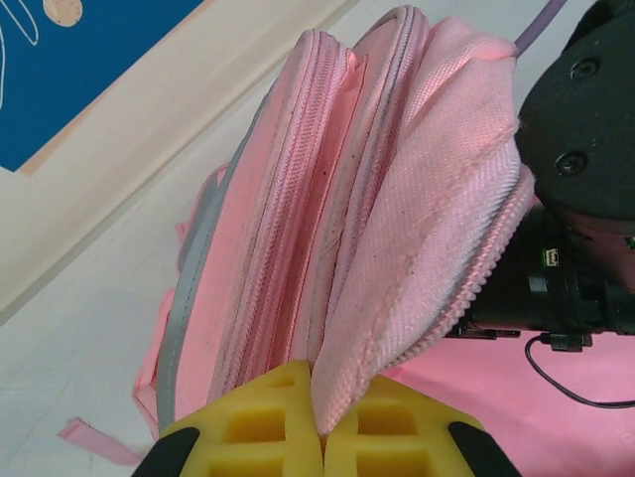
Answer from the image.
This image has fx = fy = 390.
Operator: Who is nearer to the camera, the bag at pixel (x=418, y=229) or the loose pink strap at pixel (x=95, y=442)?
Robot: bag
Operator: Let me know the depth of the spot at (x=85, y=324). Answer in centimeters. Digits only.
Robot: 52.8
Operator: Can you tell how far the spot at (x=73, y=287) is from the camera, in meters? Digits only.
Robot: 0.559
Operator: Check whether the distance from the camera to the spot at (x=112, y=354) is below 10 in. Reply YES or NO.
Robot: NO.
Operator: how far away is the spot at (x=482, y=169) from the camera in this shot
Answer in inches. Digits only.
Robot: 2.9
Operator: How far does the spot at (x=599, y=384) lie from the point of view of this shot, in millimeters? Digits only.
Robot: 264
